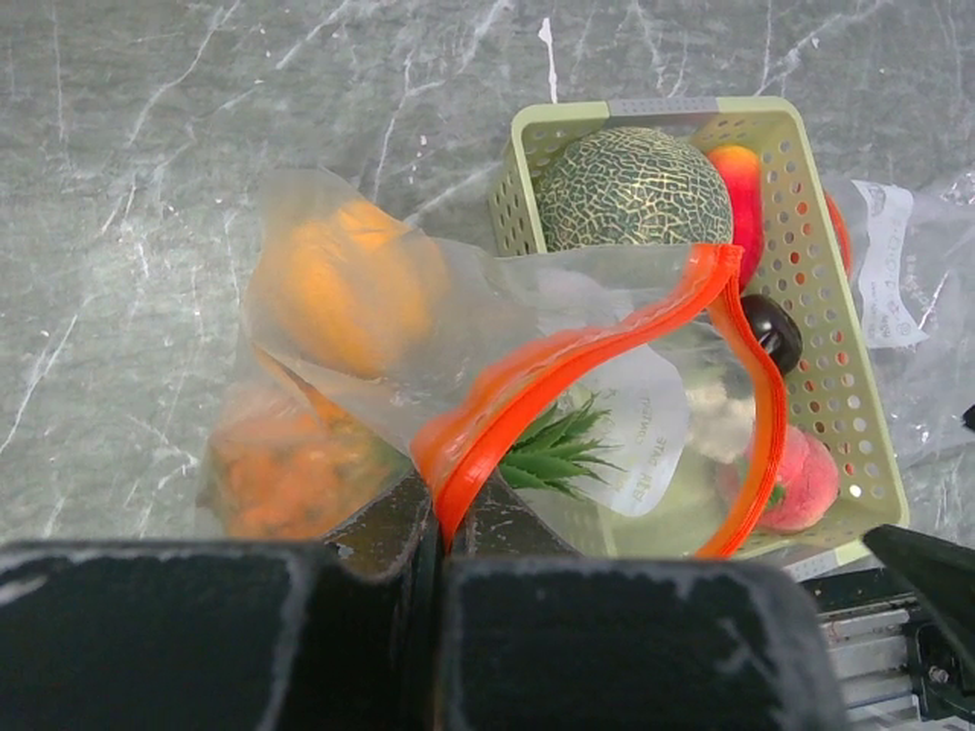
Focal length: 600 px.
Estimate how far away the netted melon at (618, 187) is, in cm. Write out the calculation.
True span ≈ 10.0 cm
Endpoints: (536, 191), (722, 182)
Apparent span = √((722 − 536)² + (191 − 182)²) = 186 px
Distance from the camera = focal length × true span / apparent span = 600 × 10.0 / 186 = 32.3 cm
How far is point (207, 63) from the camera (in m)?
0.37
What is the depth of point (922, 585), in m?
0.22
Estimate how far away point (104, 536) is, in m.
0.32
